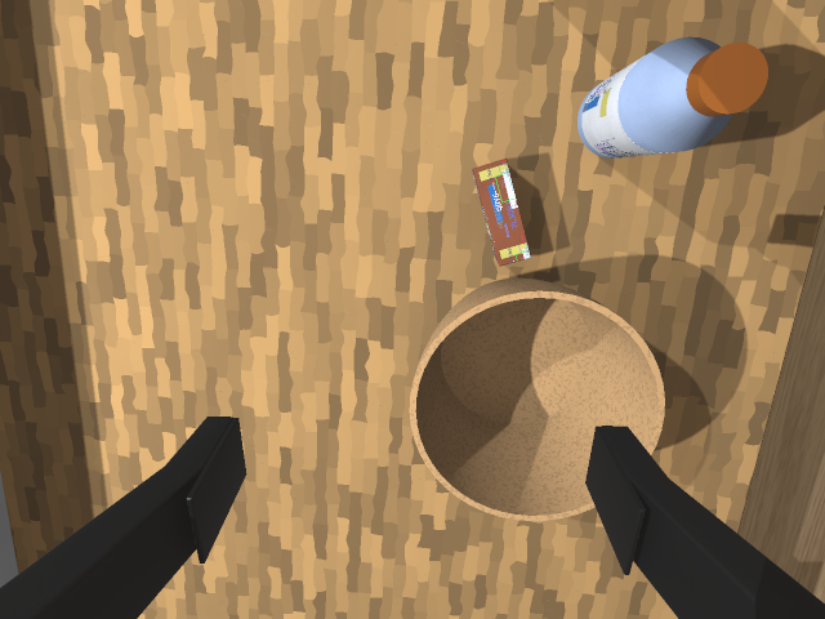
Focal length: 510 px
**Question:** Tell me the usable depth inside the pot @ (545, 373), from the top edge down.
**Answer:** 112 mm

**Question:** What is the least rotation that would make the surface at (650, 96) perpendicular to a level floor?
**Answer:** 26 deg

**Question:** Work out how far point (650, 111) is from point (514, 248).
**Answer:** 136 mm

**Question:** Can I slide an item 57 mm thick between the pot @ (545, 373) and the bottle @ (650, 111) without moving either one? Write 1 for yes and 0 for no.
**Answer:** 1

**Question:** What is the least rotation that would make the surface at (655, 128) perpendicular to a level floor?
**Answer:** 26 deg

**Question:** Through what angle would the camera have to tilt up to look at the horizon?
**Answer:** 74 deg

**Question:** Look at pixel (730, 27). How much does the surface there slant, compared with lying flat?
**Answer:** 0 deg

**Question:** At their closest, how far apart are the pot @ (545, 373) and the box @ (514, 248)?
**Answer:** 12 mm

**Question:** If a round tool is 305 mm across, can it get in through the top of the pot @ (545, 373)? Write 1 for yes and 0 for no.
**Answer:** 0

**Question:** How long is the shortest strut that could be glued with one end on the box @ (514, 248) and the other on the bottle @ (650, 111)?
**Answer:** 63 mm

